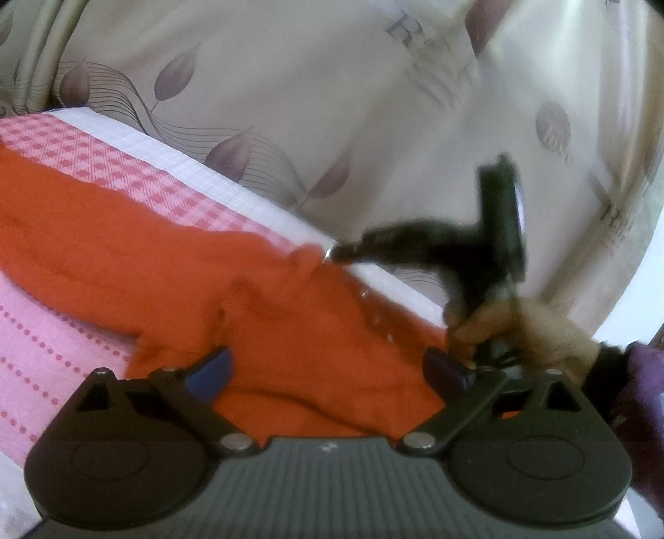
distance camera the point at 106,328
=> It's 0.119 m away.
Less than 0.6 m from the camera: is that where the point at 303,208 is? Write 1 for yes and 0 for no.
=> 1
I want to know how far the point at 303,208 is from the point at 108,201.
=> Close to 0.249 m.
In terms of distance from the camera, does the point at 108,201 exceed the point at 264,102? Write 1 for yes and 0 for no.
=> 0
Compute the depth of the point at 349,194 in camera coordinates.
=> Approximately 0.386 m.
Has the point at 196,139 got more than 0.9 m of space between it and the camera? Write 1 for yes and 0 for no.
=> 0
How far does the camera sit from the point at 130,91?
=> About 0.314 m from the camera.
